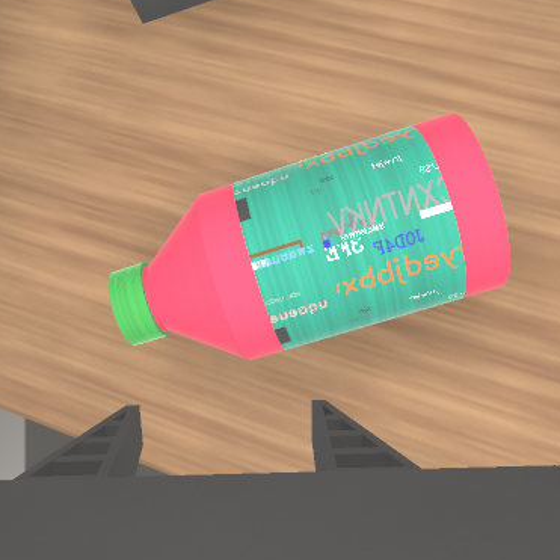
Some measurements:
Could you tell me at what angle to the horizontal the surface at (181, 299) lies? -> 43°
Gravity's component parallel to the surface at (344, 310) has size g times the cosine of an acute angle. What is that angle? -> 28°
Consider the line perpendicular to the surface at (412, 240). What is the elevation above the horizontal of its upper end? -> 61°
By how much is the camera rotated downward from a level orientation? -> 74°
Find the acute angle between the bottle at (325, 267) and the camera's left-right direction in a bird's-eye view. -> 16°
